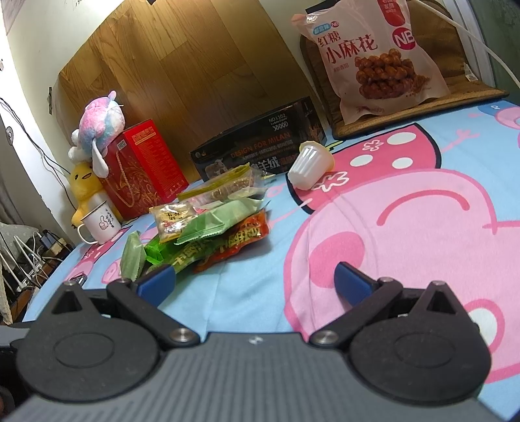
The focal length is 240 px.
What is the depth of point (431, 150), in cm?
19.9
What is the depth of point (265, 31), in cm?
37.7
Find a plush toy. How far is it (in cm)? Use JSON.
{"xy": [101, 122], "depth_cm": 45.5}
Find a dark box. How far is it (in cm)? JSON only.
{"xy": [268, 141], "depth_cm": 32.3}
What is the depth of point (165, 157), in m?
0.54
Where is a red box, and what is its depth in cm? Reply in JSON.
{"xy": [145, 178], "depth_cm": 48.9}
